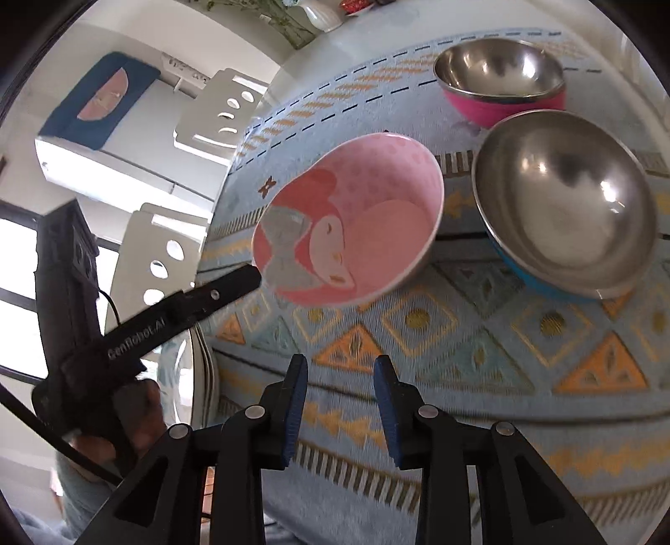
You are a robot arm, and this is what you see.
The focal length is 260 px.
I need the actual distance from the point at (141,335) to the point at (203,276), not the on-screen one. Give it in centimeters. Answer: 36.9 centimeters
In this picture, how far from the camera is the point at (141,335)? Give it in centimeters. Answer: 9.1 centimeters
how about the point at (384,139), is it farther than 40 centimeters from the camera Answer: nope
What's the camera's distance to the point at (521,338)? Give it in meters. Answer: 0.135 meters
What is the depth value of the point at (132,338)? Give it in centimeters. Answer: 8.8 centimeters
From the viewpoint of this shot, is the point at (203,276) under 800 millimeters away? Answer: yep
